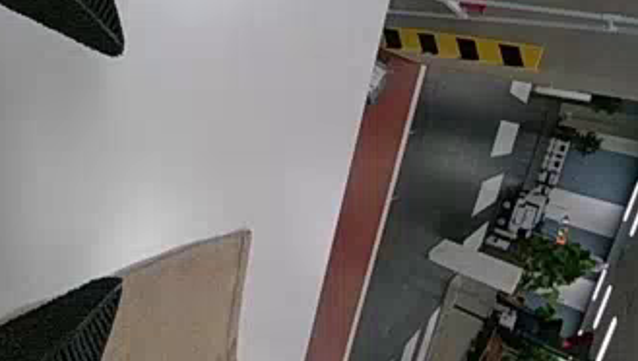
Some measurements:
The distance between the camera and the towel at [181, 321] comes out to 0.4 meters.
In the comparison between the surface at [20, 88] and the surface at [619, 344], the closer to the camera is the surface at [20, 88].
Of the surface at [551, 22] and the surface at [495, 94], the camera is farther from the surface at [495, 94].
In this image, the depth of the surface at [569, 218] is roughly 12.6 meters.
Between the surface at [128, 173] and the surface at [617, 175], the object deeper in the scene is the surface at [617, 175].
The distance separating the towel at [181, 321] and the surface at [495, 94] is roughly 5.5 meters.
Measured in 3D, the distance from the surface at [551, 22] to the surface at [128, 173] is 1.8 meters.
